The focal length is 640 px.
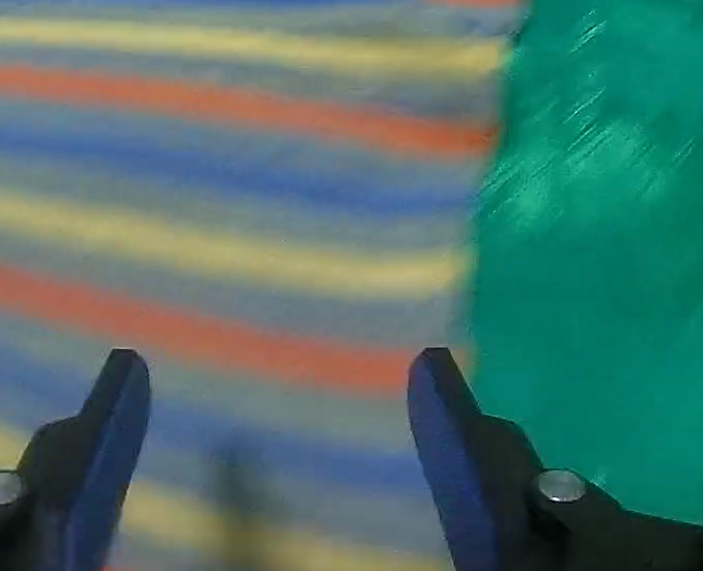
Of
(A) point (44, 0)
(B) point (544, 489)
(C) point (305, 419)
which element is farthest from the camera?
(A) point (44, 0)

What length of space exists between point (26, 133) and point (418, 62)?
14.9 centimetres

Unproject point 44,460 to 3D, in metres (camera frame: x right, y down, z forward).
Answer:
(-0.044, 0.027, 0.083)

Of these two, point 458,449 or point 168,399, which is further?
point 168,399

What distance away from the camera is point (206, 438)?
17.5cm

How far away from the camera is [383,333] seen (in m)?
0.18

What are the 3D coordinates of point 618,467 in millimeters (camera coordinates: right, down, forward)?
(77, 54, 168)

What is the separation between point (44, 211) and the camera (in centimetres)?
20.0

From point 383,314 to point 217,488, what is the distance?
69 mm

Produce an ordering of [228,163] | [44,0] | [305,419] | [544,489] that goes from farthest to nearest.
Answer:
[44,0]
[228,163]
[305,419]
[544,489]

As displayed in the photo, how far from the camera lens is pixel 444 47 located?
0.22m

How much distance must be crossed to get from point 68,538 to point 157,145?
162 millimetres

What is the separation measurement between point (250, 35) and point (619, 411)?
0.603 feet

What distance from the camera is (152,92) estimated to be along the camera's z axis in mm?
217

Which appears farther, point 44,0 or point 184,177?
point 44,0

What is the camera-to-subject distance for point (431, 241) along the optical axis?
0.637 ft

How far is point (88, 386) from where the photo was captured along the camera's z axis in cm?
17.9

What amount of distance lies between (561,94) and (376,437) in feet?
0.44

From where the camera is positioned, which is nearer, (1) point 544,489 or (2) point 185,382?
(1) point 544,489

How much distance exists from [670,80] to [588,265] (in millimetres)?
86

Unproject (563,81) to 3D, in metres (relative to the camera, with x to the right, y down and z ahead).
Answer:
(0.079, -0.071, 0.214)

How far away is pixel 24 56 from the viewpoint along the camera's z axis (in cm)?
22.7

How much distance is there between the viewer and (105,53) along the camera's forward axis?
22.5cm
